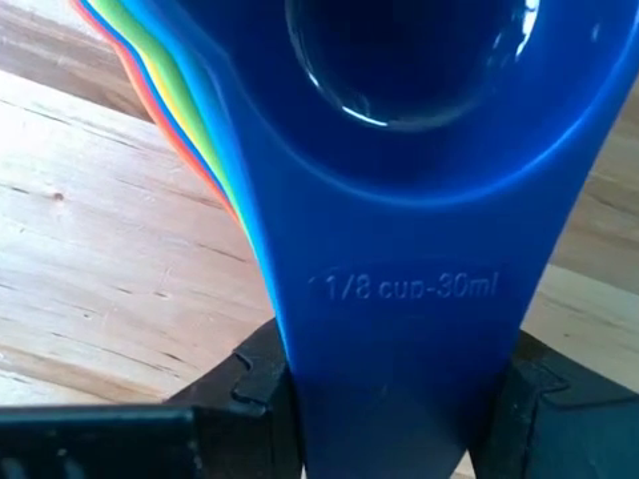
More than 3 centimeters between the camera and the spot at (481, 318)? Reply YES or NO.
YES
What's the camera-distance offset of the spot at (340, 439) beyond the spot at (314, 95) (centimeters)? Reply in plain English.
The spot at (340, 439) is 2.0 centimeters farther back.
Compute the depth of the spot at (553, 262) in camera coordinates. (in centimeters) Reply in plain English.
I'd estimate 13.6 centimeters.
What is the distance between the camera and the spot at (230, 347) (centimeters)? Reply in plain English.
It's about 14.8 centimeters away.
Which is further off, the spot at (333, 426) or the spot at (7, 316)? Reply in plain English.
The spot at (7, 316) is more distant.
